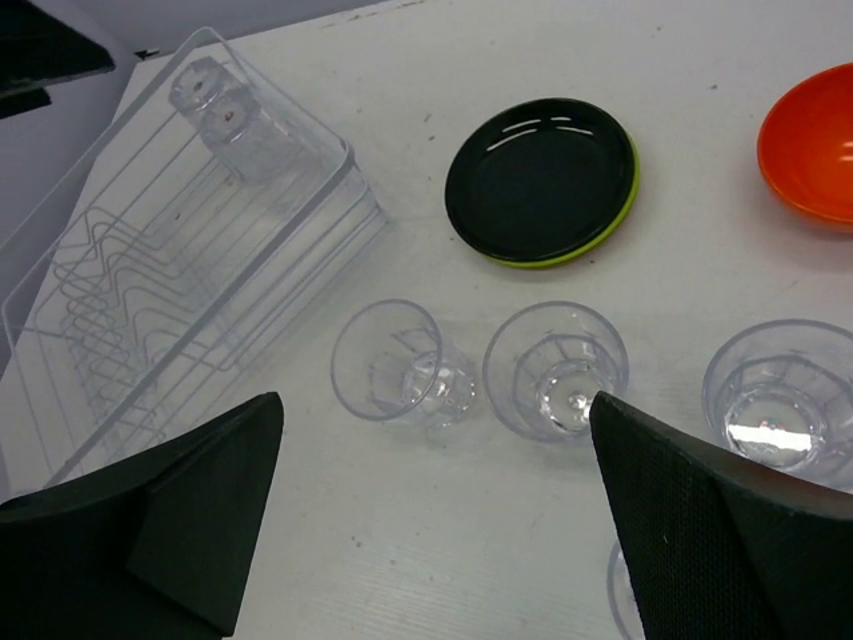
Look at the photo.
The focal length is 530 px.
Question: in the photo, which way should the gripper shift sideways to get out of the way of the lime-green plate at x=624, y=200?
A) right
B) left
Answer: B

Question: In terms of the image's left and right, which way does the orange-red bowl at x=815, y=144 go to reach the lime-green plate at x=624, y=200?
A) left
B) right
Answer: A

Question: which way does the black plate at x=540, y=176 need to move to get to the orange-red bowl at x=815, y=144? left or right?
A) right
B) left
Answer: A

